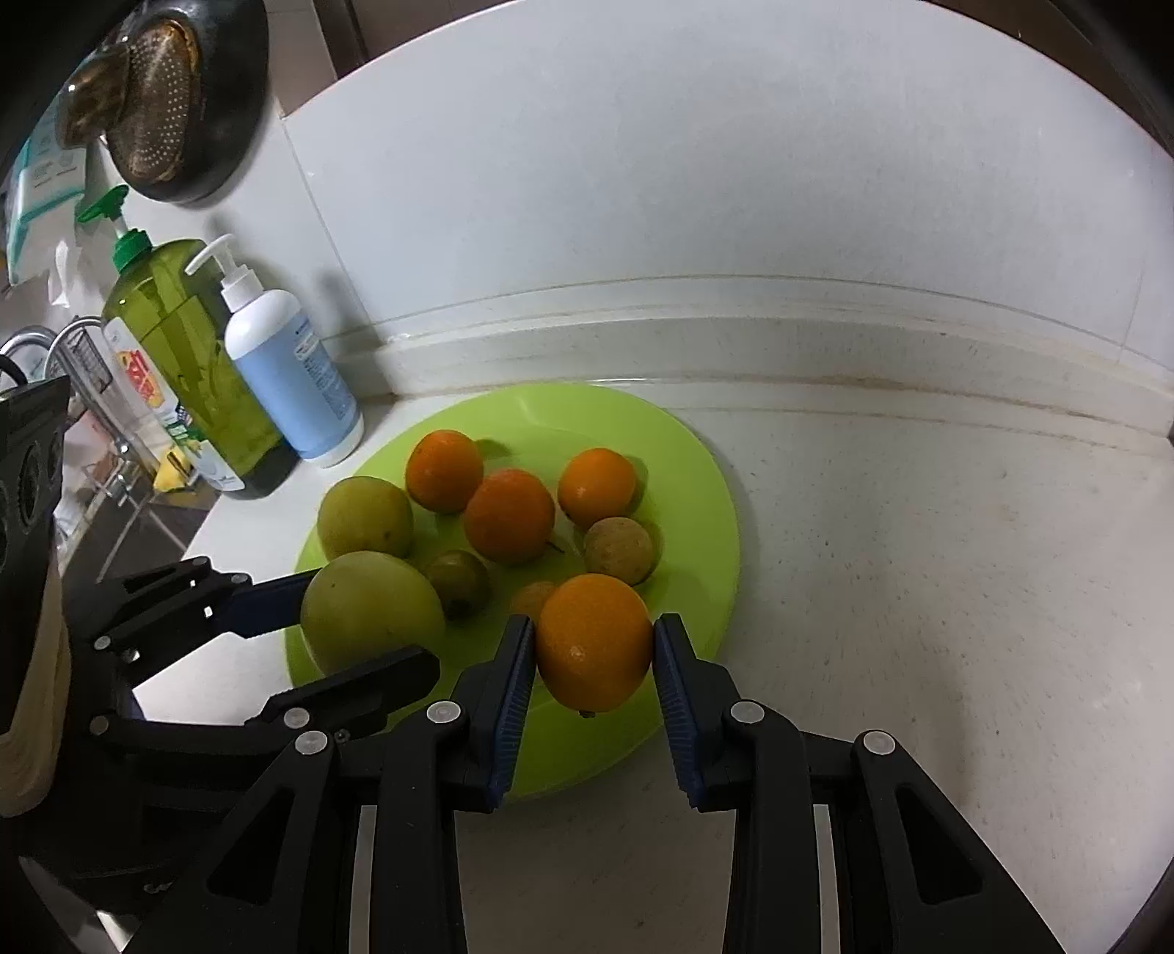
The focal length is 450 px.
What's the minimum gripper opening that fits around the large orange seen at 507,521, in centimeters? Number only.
3.6
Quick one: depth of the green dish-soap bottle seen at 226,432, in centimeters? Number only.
24.8
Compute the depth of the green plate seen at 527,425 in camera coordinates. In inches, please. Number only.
9.8
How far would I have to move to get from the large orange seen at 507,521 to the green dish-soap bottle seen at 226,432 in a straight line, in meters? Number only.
0.252
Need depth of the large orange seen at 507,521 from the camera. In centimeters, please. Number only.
17.7
